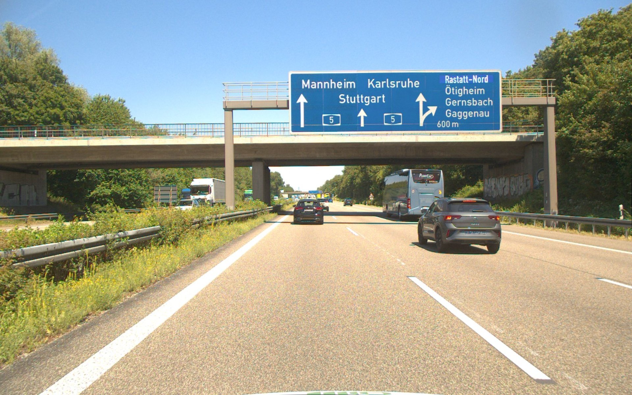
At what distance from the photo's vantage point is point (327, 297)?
326 inches

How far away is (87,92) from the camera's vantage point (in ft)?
236

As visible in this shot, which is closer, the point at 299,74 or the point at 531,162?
the point at 299,74

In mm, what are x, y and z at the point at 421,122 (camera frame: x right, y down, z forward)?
(5896, -4040, 31319)

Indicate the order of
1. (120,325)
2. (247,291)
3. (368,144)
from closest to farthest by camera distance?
(120,325), (247,291), (368,144)

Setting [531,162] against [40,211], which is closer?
[531,162]

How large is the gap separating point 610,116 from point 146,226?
2841 centimetres

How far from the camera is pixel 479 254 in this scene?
48.8 ft

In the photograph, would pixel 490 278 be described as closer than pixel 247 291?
No

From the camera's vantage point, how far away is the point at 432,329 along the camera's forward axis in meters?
6.28

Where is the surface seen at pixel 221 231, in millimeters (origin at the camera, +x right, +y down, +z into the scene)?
(-3600, 1294, 19256)

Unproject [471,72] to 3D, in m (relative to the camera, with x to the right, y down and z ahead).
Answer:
(8.89, -6.87, 31.50)

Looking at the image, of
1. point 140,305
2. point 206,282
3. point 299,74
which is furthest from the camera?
point 299,74

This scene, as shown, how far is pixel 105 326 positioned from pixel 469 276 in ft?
22.8

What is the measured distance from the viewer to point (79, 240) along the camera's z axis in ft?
30.8

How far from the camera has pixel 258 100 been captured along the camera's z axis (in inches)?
1230

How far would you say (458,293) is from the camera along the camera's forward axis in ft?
28.6

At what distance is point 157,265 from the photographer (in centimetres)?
1006

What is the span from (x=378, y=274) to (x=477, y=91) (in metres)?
25.4

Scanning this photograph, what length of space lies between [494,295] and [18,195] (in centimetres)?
5571

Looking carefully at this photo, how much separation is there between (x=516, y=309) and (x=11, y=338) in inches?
244

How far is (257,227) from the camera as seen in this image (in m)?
26.4

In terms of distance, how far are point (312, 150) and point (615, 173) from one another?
25282mm
